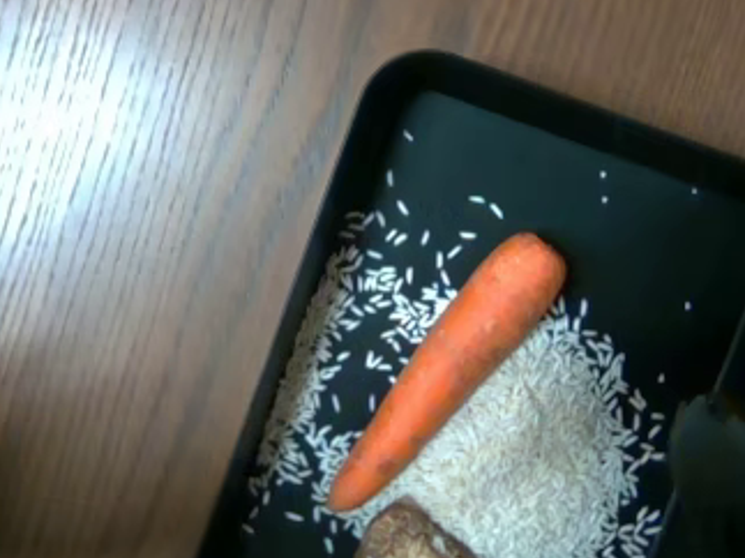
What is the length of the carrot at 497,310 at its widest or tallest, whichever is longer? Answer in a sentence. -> Lengthwise, the carrot at 497,310 comes in at around 13.5 cm.
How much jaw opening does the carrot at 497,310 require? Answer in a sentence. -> The true width of the carrot at 497,310 is 2.6 cm.
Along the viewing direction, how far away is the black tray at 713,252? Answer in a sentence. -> The camera is separated from the black tray at 713,252 by 29.8 cm.
